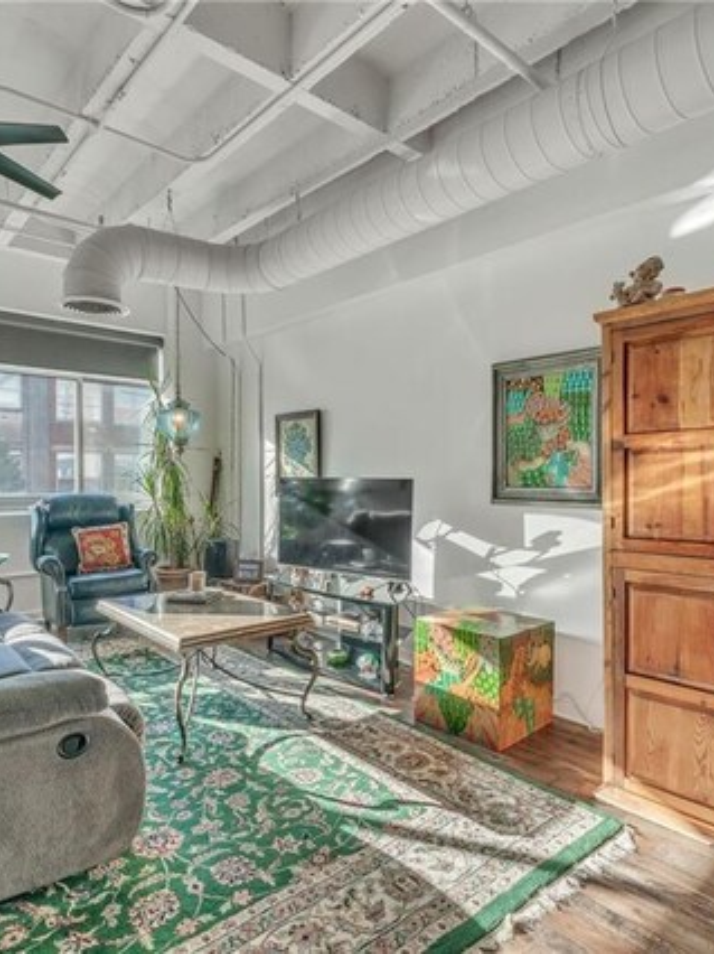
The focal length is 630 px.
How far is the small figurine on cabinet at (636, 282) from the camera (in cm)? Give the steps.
Edge pixels: (612, 301), (663, 261)
Actual size: about 24.6 cm
Size in pixels = sqrt((663 - 612)^2 + (301 - 261)^2) = 65 px
Depth = focal length * actual size / size in pixels = 630 * 24.6 / 65 = 238.4 cm
